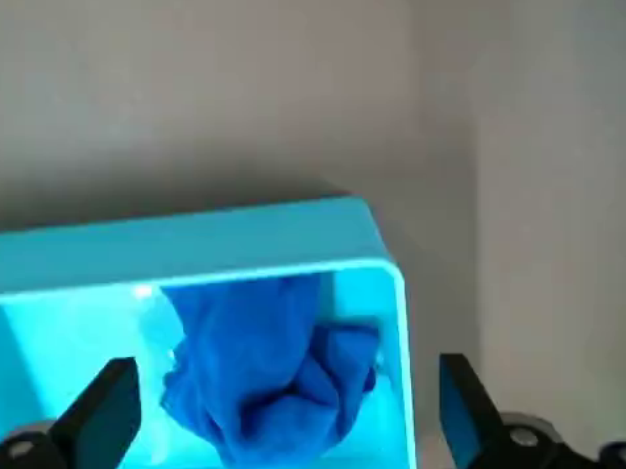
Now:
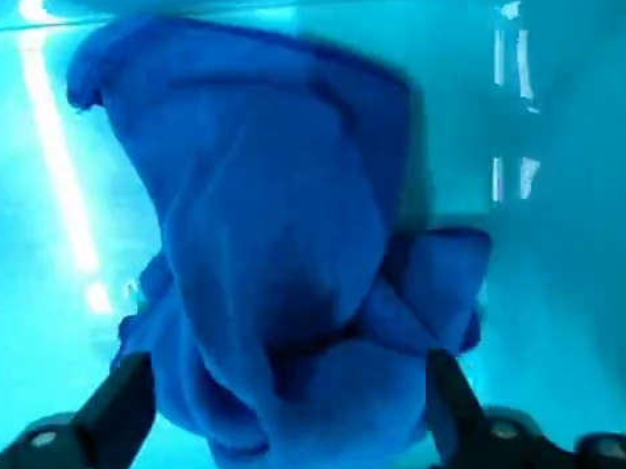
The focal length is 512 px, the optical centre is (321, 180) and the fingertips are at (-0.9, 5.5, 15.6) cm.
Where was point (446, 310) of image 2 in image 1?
[350, 371]
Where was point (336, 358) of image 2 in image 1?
[279, 407]
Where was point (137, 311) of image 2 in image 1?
[175, 370]
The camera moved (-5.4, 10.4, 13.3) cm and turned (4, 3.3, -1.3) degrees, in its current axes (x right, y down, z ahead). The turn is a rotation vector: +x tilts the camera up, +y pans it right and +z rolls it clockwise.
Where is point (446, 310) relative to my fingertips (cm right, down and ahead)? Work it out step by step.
Match in image 1: (350, 371)
Lens distortion: small
Corrected for the turn = (350, 371) rotated by (-4, -3.3, 1.3) degrees = (316, 413)
Parallax in x = 316 - 446 = -130 px
Pixels from centre = 316 - 321 = -5 px
Depth = (focal length * move right - pixels from centre * move ahead) / parallax = (512 * (-5.4) - (-5) * 13.3) / (-130) = (-2764.8 - (-66.5)) / (-130) = -2698.3 / (-130) = 20.8 cm
Right of the camera = (x - centre x) * depth / focal length = (446 - 321) * 20.8 / 512 = 5.1 cm
Down from the camera = (y - centre y) * depth / focal length = (310 - 180) * 20.8 / 512 = 5.3 cm
From the fingertips = (right, down, depth) - fingertips = (5.1, 5.3, 20.8) - (-0.9, 5.5, 15.6) = (6.0, -0.2, 5.2) cm
Would closing now pinch that exact spot? no
